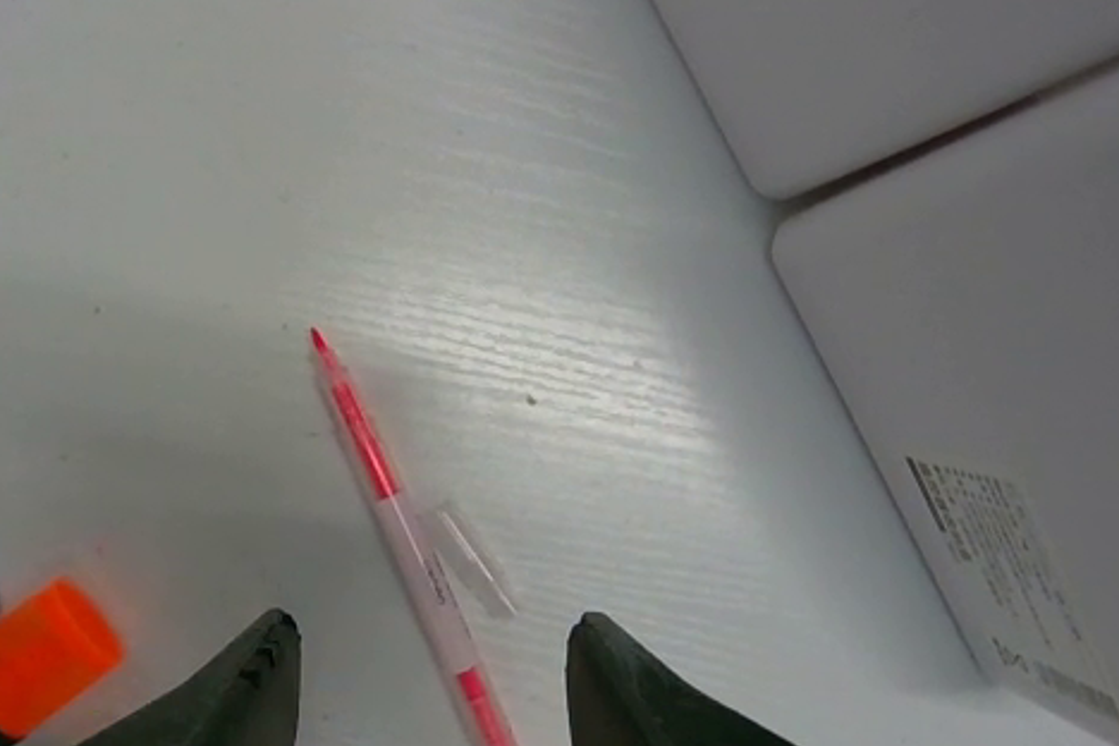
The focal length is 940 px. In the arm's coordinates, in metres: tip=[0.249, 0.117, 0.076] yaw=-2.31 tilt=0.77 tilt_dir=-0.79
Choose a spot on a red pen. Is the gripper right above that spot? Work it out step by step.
Red pen: pixel (429, 594)
Where the gripper would land: (418, 556)
Offset right in the image ≈ 0.002 m
Offset up in the image ≈ -0.010 m
Image right, in the arm's axes = (cos(yaw), sin(yaw)) = (cos(-2.31), sin(-2.31)) = (-0.674, -0.739)
Image up, in the arm's axes = (-sin(yaw), cos(yaw)) = (0.739, -0.674)
Move = offset right × image right + offset up × image up = 0.002 × (-0.674, -0.739) + (-0.010) × (0.739, -0.674) = (-0.009, 0.005) m
Target = tip + move = (0.249, 0.117) + (-0.009, 0.005) = (0.240, 0.122) m
Length of the move = √((-0.009)² + 0.005²) = 0.010 m
Lined up (within 0.02 m)? 0.010 < 0.02, so yes
